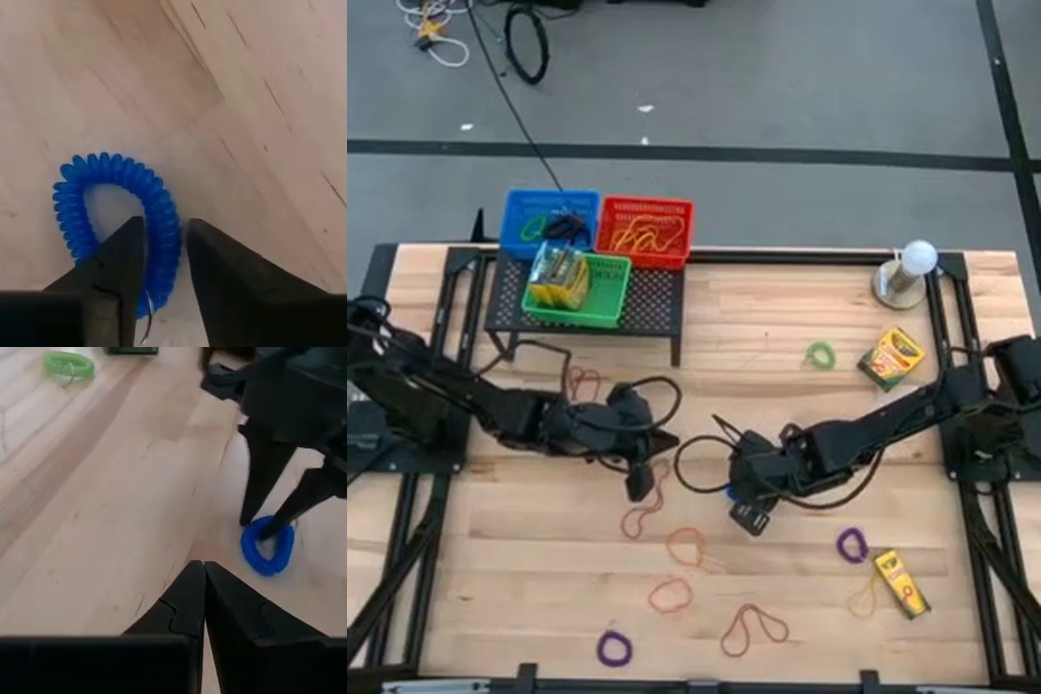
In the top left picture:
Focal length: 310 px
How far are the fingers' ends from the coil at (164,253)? Roughly 1.1 cm
